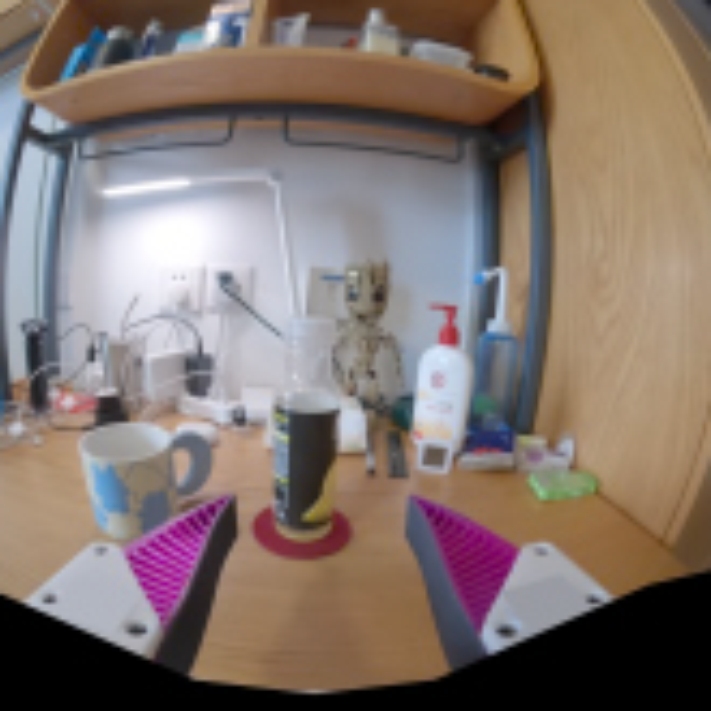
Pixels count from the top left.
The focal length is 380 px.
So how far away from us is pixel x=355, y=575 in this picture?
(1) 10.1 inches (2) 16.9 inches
1
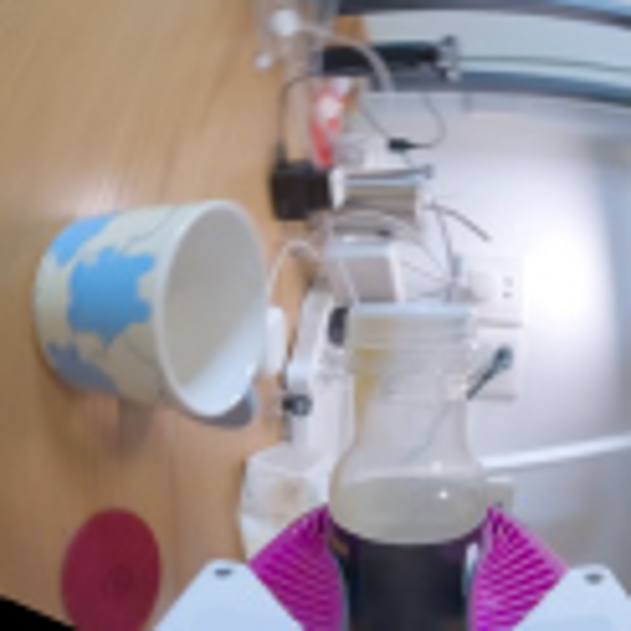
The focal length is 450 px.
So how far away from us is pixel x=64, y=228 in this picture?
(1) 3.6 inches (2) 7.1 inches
2
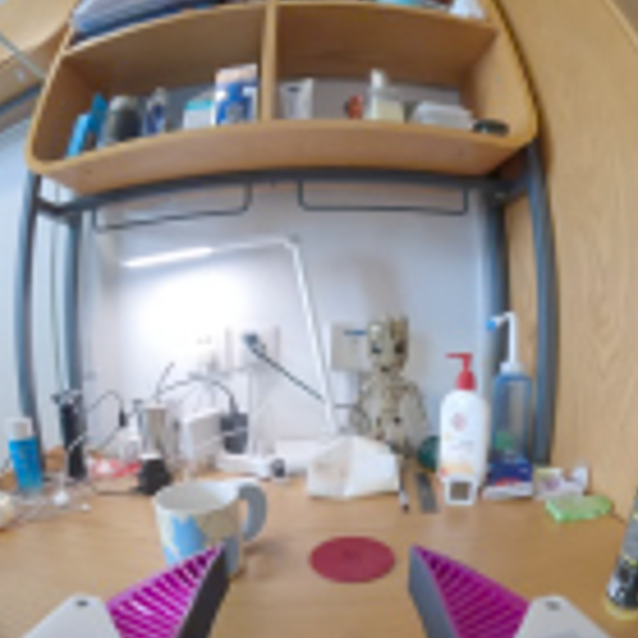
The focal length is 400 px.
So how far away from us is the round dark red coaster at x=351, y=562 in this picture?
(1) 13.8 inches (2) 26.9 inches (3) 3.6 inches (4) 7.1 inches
1
